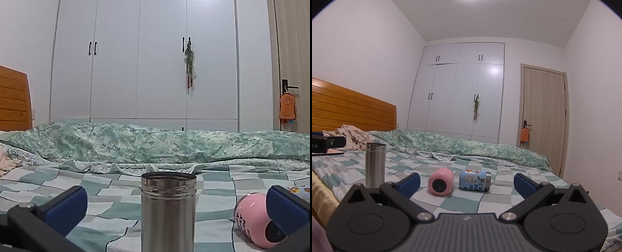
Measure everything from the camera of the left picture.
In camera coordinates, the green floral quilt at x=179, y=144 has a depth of 49.4 in.
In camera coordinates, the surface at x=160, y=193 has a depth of 11.3 in.
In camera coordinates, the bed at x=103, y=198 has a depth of 29.5 in.
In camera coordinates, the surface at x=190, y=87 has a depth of 94.0 in.
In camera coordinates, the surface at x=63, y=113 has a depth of 102.1 in.
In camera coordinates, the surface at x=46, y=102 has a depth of 100.2 in.
